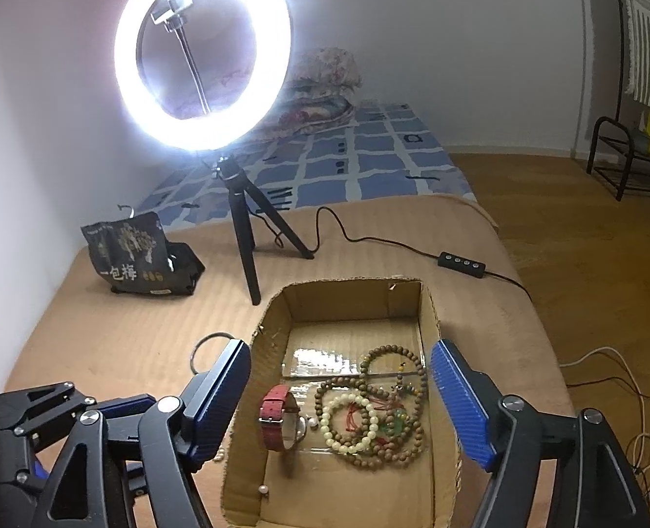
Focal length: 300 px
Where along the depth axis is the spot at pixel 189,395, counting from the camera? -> 8.0cm.
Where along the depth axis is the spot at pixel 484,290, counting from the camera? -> 36.1cm.
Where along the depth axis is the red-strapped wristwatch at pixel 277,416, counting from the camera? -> 22.4cm.
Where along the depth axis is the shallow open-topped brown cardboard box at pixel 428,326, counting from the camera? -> 28.7cm.
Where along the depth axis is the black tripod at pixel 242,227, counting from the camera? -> 39.4cm.
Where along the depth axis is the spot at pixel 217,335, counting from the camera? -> 38.1cm.
